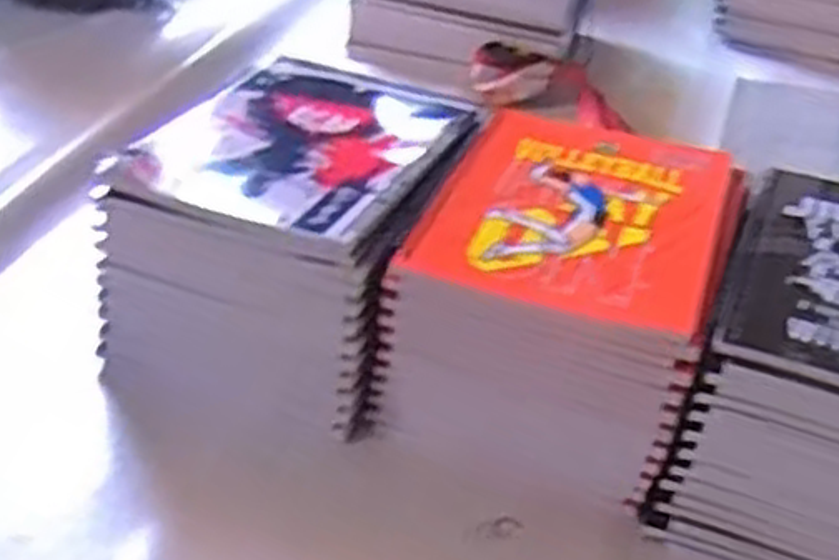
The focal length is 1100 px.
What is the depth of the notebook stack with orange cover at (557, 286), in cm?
62.7
